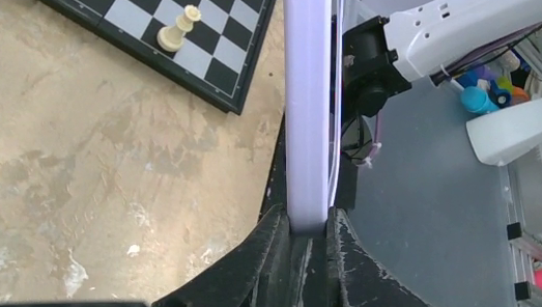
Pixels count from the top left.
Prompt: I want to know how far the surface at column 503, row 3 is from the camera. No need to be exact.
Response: ~383 mm

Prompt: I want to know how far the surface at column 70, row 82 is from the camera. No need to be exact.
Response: ~409 mm

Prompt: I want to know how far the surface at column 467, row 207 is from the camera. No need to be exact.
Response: ~722 mm

